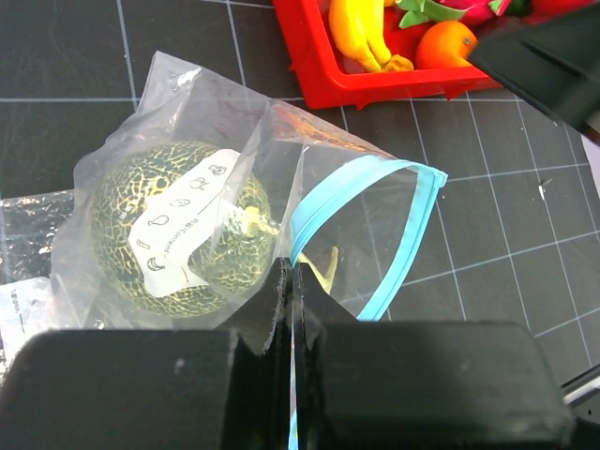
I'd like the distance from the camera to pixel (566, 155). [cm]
Approx. 57.3 cm
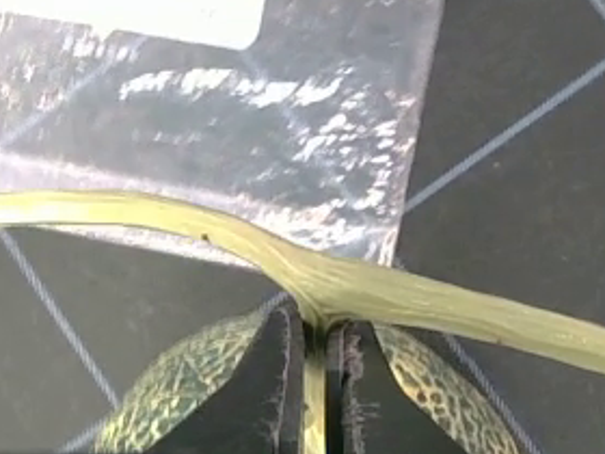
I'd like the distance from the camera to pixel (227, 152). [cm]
Approx. 29.8 cm
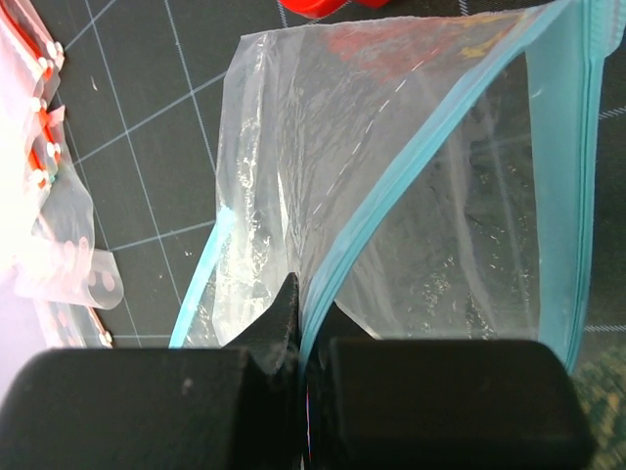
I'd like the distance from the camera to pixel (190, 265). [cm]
Approx. 37.5 cm
